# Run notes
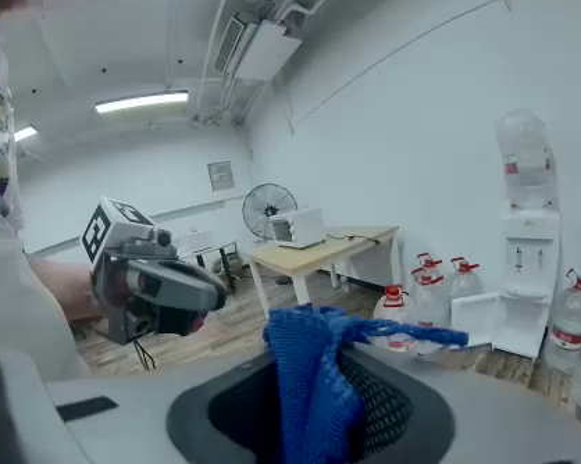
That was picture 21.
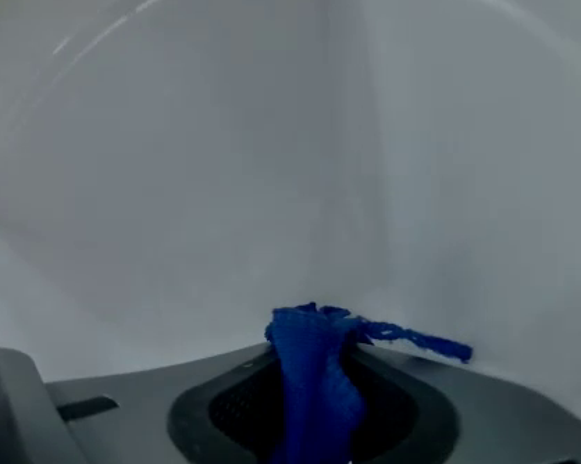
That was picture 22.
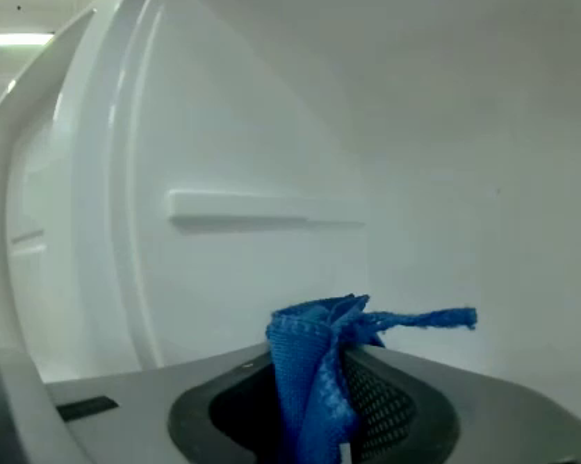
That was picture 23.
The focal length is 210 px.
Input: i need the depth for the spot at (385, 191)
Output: 0.15 metres.
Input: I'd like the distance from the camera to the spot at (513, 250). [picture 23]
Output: 0.09 metres.
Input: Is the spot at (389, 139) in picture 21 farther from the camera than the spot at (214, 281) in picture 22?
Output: Yes.
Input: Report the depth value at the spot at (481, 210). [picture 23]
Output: 0.10 metres.
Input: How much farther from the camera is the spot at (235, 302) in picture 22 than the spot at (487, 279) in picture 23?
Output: 0.07 metres.
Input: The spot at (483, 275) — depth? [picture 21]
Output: 1.10 metres.
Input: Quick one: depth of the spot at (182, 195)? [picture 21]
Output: 4.06 metres.
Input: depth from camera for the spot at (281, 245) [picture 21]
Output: 1.78 metres.
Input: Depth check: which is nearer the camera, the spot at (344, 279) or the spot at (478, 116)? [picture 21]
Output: The spot at (478, 116).
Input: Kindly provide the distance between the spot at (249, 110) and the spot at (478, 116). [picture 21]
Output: 4.04 metres.
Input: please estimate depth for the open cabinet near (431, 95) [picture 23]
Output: 0.12 metres.
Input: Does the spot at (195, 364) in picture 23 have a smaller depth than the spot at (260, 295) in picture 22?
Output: Yes.
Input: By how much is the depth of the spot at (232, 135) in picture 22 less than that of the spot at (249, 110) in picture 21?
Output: 3.78 metres.
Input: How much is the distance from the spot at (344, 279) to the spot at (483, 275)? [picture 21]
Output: 1.67 metres.
